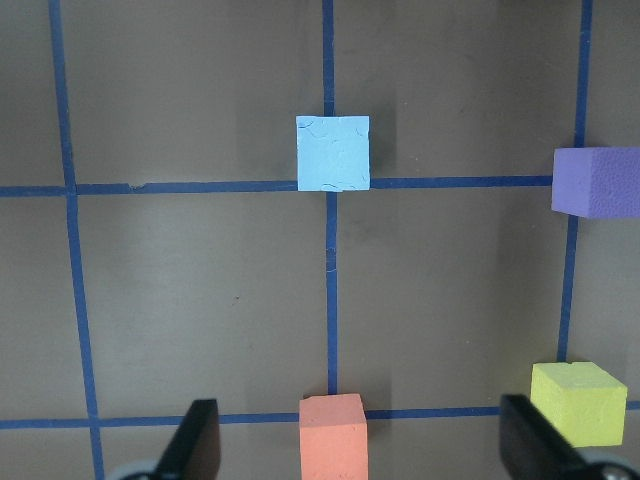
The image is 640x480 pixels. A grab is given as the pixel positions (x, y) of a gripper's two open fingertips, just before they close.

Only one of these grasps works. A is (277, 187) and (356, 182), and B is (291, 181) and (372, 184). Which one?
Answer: B

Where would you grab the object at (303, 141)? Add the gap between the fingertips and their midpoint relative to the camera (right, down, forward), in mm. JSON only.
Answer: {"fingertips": [[286, 154], [376, 154]], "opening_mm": 78, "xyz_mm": [8, -75, 408]}

